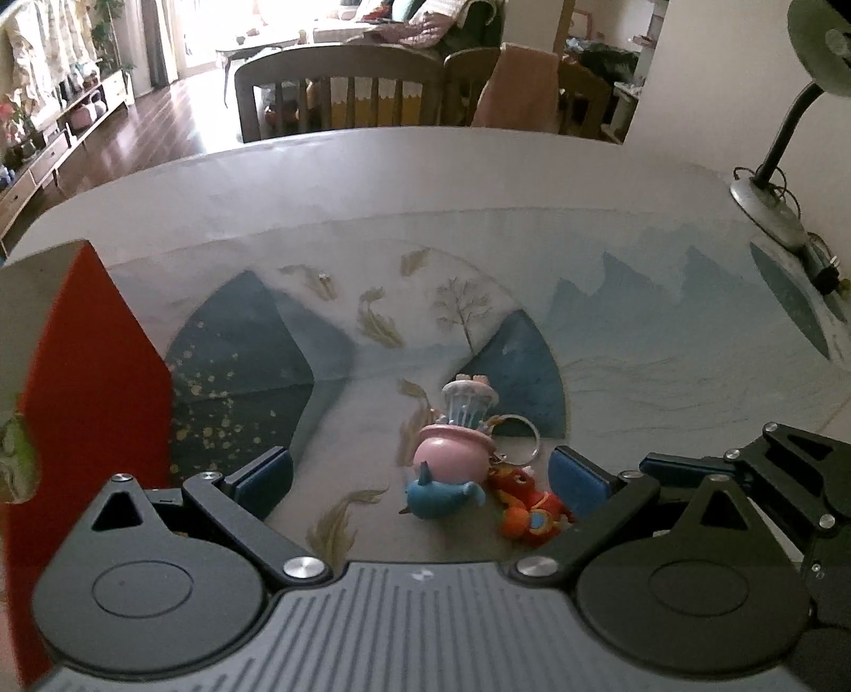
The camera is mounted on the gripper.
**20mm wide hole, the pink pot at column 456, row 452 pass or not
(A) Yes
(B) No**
B

